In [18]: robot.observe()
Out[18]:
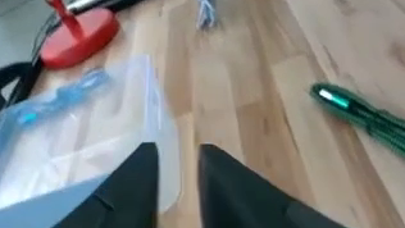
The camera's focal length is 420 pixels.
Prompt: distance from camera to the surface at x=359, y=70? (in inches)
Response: 15.2

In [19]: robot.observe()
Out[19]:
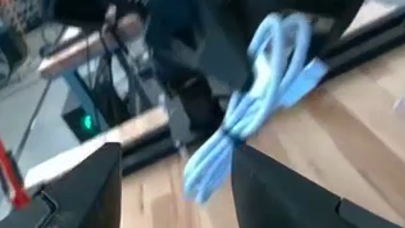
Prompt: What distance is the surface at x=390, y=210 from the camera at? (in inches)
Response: 17.1

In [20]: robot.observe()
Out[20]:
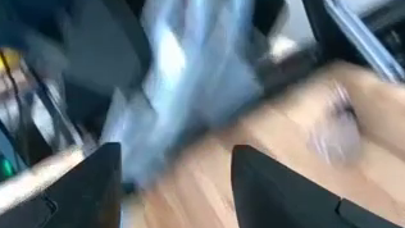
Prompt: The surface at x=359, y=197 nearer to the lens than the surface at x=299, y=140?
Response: Yes

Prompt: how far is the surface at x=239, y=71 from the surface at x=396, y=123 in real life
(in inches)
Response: 18.4

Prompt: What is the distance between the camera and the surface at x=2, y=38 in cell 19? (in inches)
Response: 209.3

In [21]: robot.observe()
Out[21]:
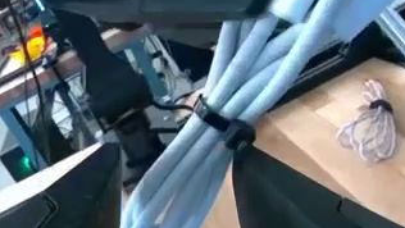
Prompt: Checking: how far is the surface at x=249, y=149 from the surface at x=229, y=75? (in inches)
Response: 0.8

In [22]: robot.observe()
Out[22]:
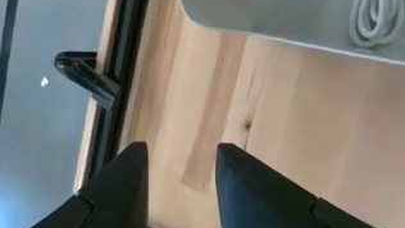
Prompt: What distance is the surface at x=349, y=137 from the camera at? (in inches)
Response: 11.3

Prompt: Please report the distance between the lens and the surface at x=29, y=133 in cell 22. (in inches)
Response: 66.4

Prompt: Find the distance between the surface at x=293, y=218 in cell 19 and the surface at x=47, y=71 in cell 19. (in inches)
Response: 70.4

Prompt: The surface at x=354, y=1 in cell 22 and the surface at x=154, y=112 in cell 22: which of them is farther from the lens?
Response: surface at x=154, y=112 in cell 22

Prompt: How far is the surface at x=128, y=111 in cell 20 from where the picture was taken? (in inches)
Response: 4.1

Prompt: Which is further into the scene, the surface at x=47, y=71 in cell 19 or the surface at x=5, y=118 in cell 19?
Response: surface at x=5, y=118 in cell 19

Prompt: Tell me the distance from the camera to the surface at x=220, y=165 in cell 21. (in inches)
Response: 4.0

